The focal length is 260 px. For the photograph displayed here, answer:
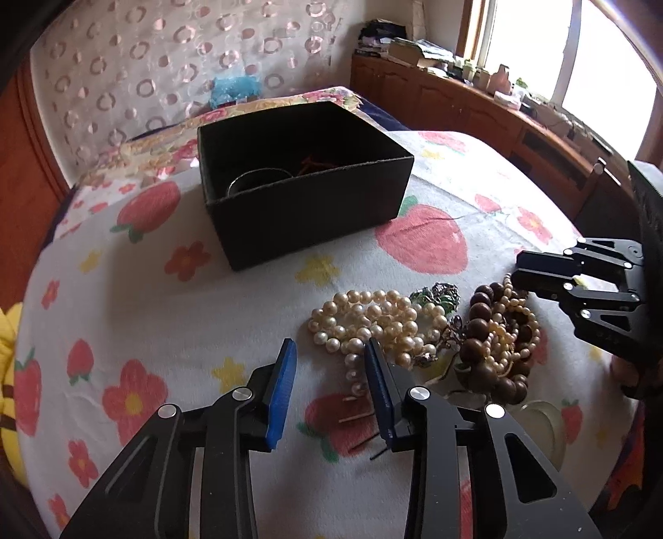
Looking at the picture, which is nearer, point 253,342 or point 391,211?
point 253,342

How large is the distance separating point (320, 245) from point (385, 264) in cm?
4.5

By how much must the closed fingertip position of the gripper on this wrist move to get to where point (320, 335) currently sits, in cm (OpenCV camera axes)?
(-0.5, -0.7, 0.1)

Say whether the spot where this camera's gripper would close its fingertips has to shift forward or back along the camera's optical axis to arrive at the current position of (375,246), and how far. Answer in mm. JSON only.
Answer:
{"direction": "forward", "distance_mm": 44}

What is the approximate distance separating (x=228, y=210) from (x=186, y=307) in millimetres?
68

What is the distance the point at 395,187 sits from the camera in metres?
0.159

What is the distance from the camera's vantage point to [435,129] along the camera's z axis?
4.151 feet

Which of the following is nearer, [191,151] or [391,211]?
[391,211]

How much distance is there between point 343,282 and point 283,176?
109 mm

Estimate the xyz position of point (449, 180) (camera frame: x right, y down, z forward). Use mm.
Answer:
(125, -108, 235)

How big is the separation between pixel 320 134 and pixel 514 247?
0.694 feet

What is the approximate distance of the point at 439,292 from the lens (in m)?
0.151

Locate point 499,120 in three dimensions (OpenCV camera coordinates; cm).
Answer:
(83.6, -80.2, 86.6)

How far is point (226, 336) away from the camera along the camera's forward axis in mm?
132

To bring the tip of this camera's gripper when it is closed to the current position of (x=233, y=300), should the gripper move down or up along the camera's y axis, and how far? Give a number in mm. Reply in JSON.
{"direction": "up", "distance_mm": 24}

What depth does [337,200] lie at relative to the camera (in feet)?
0.477

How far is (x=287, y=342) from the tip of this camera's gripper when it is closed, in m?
0.027

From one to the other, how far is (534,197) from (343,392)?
34.2 centimetres

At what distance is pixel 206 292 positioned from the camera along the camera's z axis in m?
0.146

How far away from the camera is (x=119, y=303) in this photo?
0.135 m

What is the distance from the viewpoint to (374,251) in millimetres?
171

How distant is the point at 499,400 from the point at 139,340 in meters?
0.206

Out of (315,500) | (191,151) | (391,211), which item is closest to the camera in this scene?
(315,500)

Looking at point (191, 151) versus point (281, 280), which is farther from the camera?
point (191, 151)

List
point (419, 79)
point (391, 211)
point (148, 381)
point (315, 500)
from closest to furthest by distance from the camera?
point (315, 500) → point (148, 381) → point (391, 211) → point (419, 79)

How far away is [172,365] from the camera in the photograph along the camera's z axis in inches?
4.66

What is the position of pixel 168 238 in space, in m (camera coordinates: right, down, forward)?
(-0.128, -0.034, 0.170)
